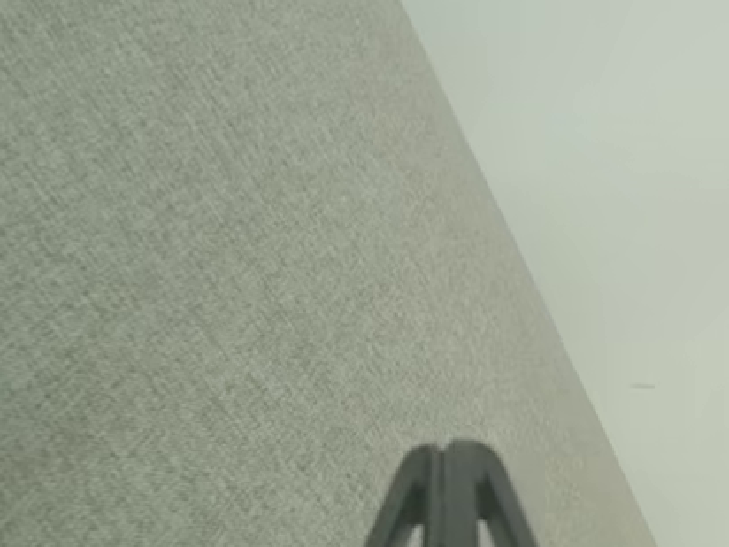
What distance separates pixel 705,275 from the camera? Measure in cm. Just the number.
55.5
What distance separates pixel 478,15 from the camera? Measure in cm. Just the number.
59.0
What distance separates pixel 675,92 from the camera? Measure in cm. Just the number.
56.6
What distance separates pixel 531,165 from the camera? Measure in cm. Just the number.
60.2
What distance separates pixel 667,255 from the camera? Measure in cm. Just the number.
56.4
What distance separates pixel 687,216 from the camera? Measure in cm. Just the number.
56.2
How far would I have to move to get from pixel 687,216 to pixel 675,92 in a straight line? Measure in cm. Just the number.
7.8
